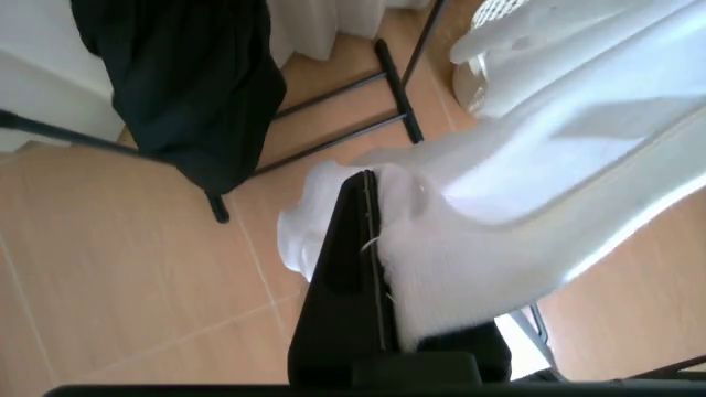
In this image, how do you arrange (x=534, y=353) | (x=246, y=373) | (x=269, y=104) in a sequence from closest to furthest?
(x=269, y=104)
(x=534, y=353)
(x=246, y=373)

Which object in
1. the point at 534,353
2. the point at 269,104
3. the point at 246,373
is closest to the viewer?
the point at 269,104

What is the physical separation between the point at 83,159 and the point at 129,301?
0.55 meters

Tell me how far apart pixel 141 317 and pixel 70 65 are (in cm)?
85.6

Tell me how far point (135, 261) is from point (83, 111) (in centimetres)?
53.4

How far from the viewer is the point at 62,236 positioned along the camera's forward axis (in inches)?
51.41

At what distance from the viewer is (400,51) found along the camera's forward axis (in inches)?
52.12

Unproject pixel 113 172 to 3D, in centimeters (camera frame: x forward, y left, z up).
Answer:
(132.1, 85.3, 10.2)

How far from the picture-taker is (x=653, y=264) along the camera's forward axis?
130.3 cm

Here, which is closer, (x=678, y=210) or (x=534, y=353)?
(x=534, y=353)

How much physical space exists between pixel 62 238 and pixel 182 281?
46.6 cm

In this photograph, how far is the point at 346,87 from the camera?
51.63 inches

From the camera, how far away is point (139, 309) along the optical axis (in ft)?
4.22

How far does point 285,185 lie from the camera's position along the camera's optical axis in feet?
4.33

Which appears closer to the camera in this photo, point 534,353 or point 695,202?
point 534,353

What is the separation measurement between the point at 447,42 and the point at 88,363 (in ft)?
5.66

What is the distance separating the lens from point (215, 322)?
1286 millimetres

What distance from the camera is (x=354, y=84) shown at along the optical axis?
1311mm

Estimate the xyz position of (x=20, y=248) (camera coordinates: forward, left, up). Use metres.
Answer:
(1.302, 1.171, -0.174)

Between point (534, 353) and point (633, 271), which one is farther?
point (633, 271)

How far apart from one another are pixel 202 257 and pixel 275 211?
0.31 m

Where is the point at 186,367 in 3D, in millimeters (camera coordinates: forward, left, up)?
(1273, 562, -592)

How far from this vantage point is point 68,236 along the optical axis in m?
1.31
